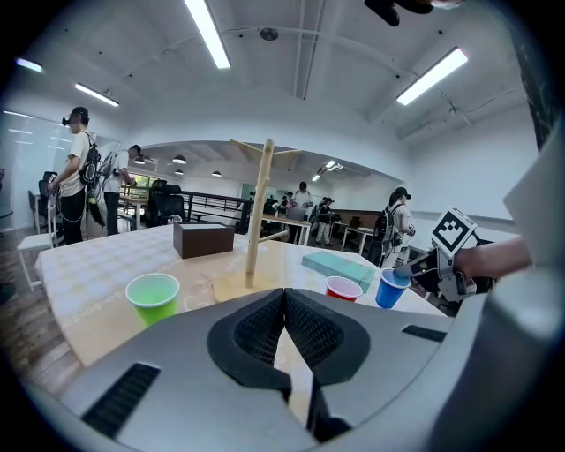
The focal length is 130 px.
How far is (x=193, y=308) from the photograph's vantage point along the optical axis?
0.195 meters

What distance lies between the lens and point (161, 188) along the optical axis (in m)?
1.714

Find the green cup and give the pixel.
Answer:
[152,297]

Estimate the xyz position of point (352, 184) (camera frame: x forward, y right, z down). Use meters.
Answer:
(4.958, 2.882, -1.651)

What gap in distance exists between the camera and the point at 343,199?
5.154 meters

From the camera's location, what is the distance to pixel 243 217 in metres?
2.817

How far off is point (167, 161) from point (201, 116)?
10.400 ft

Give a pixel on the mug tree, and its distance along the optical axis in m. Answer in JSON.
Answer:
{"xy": [257, 222], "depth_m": 0.271}

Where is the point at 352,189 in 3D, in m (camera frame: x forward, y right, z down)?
(4.944, 2.858, -1.422)

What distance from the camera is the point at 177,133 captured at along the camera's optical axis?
249.9cm

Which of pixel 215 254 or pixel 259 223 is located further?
pixel 215 254

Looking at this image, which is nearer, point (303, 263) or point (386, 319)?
point (386, 319)

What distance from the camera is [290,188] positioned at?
513.5 centimetres

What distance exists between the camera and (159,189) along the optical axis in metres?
1.708

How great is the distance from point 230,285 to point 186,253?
207mm

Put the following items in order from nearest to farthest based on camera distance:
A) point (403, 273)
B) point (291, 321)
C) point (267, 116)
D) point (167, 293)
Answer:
point (291, 321), point (167, 293), point (403, 273), point (267, 116)

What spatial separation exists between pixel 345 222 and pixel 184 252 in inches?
221.77

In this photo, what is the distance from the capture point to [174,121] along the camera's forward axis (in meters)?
2.410
